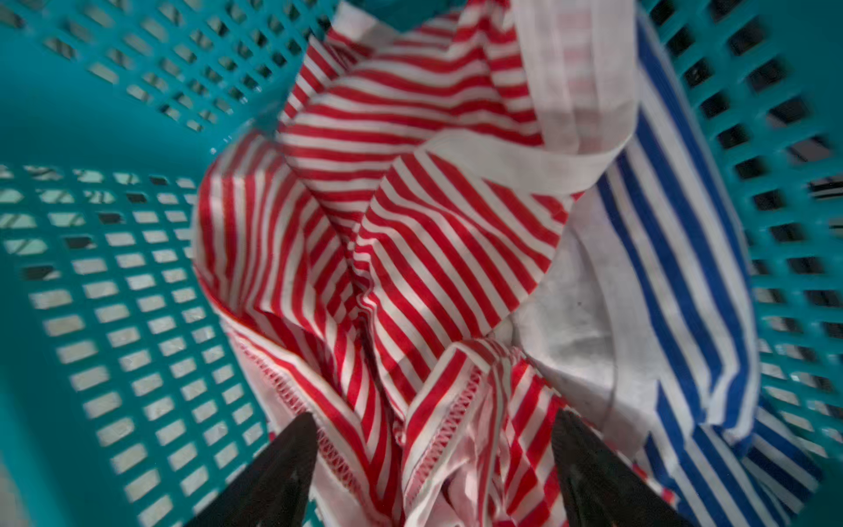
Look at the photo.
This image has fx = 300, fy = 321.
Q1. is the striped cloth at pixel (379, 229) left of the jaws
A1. Yes

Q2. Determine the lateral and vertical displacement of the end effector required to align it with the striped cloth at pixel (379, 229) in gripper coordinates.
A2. Left: 2.1 cm, up: 4.1 cm

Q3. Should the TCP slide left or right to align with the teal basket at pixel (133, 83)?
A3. Left

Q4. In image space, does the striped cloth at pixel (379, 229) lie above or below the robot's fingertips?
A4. Above

